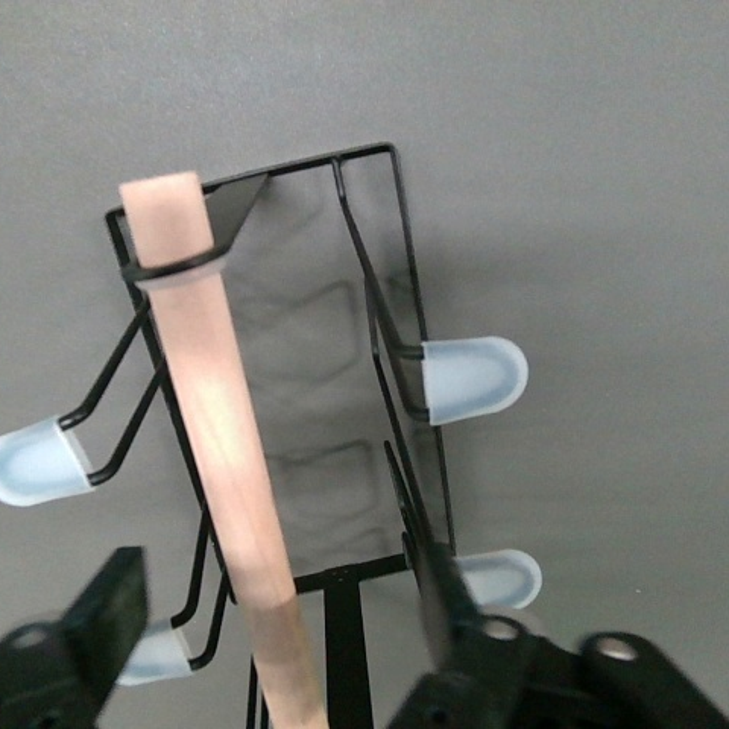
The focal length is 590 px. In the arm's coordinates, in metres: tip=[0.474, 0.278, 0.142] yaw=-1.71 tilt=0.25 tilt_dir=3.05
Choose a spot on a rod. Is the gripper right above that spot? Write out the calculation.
Rod: pixel (217, 441)
Spot straight below the gripper: (285, 593)
Offset right in the picture ≈ -0.009 m
Offset up in the picture ≈ 0.063 m
Picture right, in the arm's axes = (cos(yaw), sin(yaw)) = (cos(-1.71), sin(-1.71)) = (-0.139, -0.990)
Picture up, in the arm's axes = (-sin(yaw), cos(yaw)) = (0.990, -0.139)
Move = offset right × picture right + offset up × picture up = -0.009 × (-0.139, -0.990) + 0.063 × (0.990, -0.139) = (0.064, 0.000) m
Goal = tip + move = (0.474, 0.278) + (0.064, 0.000) = (0.538, 0.278) m
Length of the move = √(0.064² + 0.000²) = 0.064 m
Lined up (within 0.02 m)? 0.064 ≥ 0.02, so no
